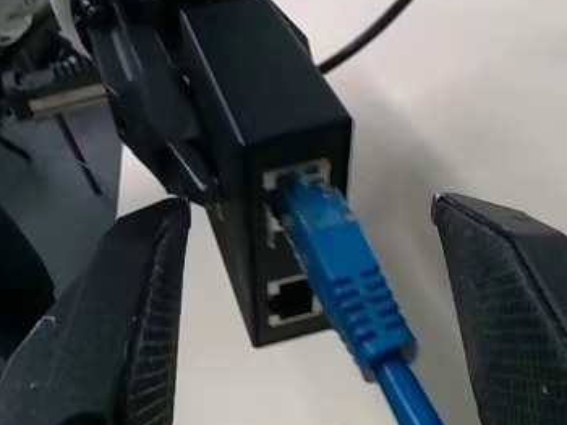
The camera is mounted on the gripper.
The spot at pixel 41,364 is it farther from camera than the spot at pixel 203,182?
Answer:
no
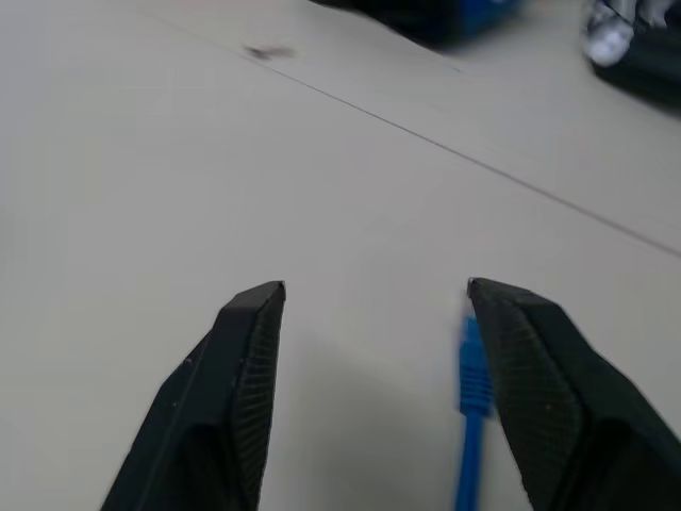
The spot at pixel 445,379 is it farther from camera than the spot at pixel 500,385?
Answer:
yes
